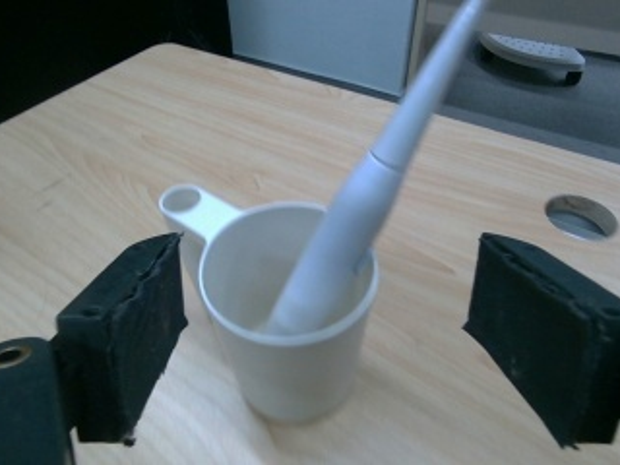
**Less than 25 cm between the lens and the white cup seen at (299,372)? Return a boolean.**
true

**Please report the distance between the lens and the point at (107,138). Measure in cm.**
42.1 cm

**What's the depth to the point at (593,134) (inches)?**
58.4 in

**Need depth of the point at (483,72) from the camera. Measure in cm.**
181.4 cm

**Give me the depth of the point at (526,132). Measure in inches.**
59.0 in

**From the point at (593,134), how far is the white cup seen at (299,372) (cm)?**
167.7 cm

